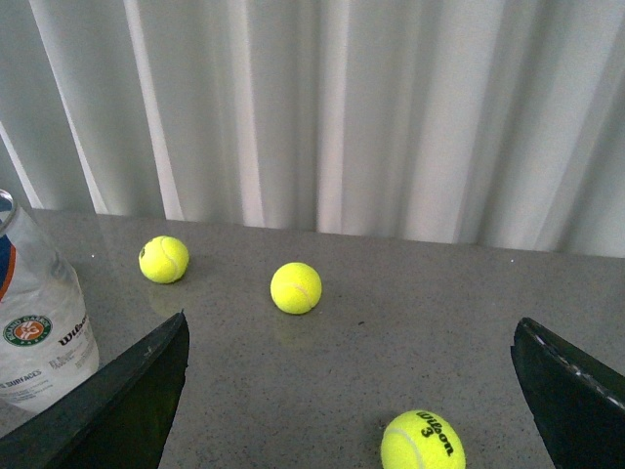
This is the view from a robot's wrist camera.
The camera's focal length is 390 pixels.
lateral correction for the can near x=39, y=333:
Left.
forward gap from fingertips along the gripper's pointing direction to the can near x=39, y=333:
15cm.
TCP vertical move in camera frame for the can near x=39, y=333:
Down.
